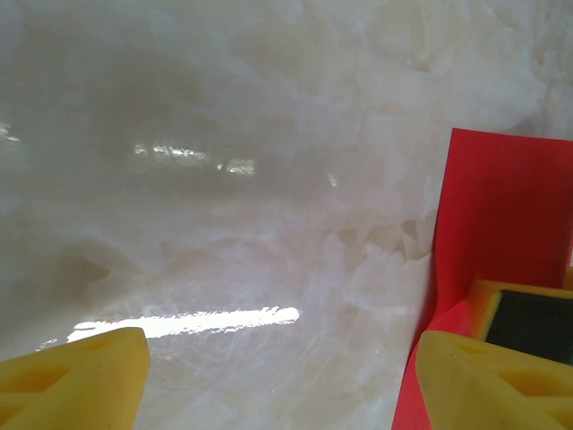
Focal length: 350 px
Q: Which way should the end effector shift to line up with the red paper located at (504, 226), left or right?
A: Right.
Q: depth of the red paper located at (504, 226)
A: Roughly 19.9 cm.
